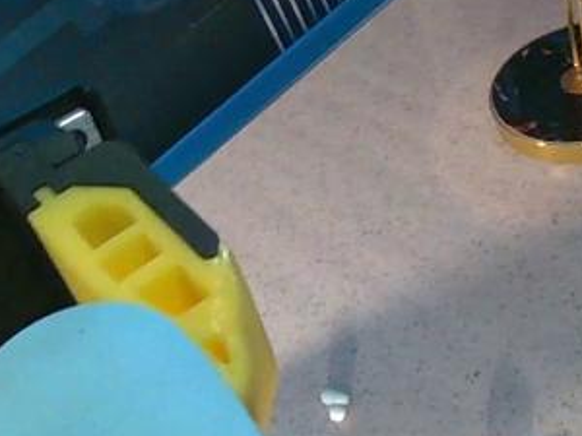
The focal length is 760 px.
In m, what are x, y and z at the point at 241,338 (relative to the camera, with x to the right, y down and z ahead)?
(-0.009, 0.021, 0.134)

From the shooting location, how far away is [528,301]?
0.520 m

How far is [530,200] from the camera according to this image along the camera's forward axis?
58.0 cm

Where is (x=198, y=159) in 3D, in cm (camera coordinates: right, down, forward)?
(-9.6, -6.0, 81.4)

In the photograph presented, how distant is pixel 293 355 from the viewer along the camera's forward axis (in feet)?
1.878

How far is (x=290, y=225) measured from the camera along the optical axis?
67.3 centimetres

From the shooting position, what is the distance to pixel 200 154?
2.683 ft

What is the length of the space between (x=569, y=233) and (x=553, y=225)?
0.048 feet

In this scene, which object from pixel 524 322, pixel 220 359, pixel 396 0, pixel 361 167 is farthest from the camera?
pixel 396 0

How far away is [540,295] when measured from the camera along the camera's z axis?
1.703 feet

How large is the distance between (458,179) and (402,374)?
0.186 m

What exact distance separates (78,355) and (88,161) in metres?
0.057

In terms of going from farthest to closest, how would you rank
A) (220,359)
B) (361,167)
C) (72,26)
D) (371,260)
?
1. (72,26)
2. (361,167)
3. (371,260)
4. (220,359)

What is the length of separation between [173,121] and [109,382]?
74.9cm

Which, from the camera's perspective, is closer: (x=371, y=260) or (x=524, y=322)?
(x=524, y=322)

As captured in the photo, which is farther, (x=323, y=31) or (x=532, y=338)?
(x=323, y=31)

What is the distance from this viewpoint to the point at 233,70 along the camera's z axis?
860 millimetres

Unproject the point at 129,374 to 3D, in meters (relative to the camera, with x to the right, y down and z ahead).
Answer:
(-0.024, 0.024, 0.113)

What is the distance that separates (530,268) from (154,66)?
45.3 cm

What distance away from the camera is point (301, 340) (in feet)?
1.900

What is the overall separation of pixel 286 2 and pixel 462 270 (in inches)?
17.07

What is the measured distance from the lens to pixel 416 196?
24.88 inches

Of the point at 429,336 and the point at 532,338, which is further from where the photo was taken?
the point at 429,336
